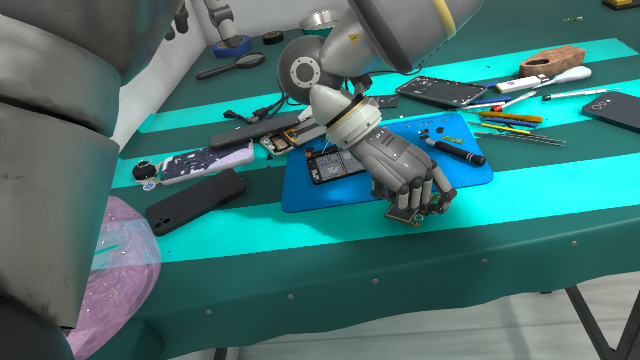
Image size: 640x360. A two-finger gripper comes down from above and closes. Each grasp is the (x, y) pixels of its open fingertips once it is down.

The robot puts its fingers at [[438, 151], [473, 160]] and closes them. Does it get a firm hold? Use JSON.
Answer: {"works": false, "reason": "too_narrow"}

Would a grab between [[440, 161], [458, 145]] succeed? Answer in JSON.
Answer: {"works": true}

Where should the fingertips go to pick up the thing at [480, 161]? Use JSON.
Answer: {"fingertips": [[442, 164], [468, 147]]}

